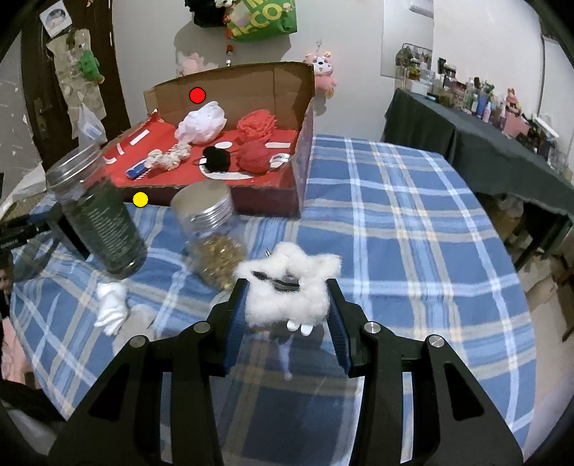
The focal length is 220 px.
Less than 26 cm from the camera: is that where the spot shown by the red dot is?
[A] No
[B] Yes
[A] No
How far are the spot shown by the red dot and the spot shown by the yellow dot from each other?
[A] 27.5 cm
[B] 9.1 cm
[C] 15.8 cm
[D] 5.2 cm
[A] 27.5 cm
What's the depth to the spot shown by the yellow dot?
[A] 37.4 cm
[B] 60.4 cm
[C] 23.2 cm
[C] 23.2 cm
